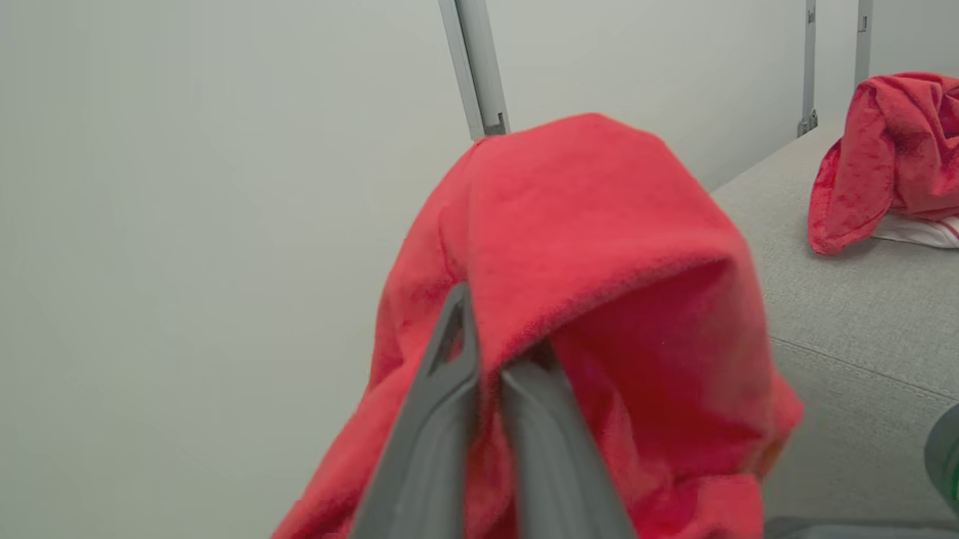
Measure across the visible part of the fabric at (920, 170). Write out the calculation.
Actual span ≈ 14.8 cm
Edges: (916, 72), (924, 243)
Apparent span = √((924 − 916)² + (243 − 72)²) = 171 px
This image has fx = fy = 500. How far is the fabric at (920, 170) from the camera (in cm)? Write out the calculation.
Distance from the camera = focal length × actual span ÷ apparent span = 500 × 14.8 ÷ 171 = 43.3 cm
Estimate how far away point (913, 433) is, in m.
0.343
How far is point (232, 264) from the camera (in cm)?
57.6
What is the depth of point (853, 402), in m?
0.374
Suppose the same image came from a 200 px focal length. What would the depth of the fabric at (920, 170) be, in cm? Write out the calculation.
Distance from the camera = focal length × actual span ÷ apparent span = 200 × 14.8 ÷ 171 = 17.3 cm
